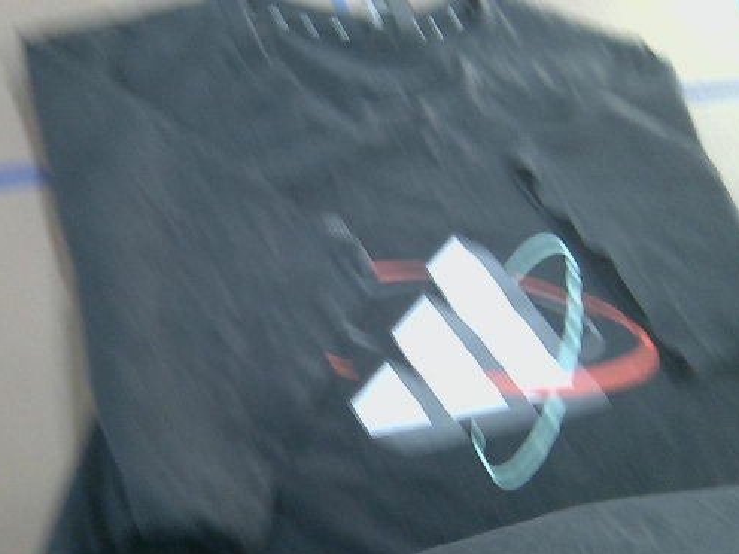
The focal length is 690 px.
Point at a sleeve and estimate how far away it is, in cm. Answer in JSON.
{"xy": [625, 172], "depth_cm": 49.9}
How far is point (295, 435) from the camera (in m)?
0.364
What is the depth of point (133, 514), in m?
0.330
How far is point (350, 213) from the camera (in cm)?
41.4
